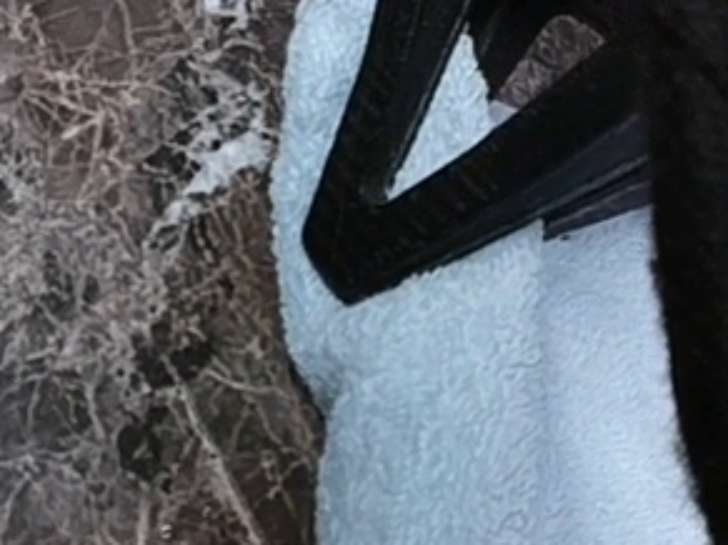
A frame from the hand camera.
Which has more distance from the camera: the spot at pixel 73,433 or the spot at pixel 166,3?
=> The spot at pixel 166,3
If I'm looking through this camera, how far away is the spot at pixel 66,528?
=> 0.130 meters
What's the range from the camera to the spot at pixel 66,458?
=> 0.134 meters
